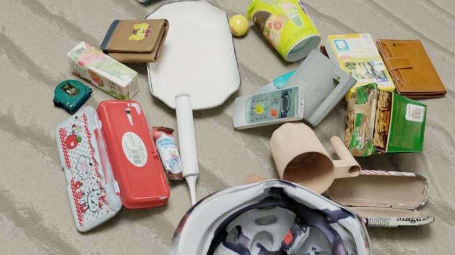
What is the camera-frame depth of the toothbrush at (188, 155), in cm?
90.0
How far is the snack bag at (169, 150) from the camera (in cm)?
91.6
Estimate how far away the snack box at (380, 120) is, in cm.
93.9
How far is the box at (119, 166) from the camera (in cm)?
88.5
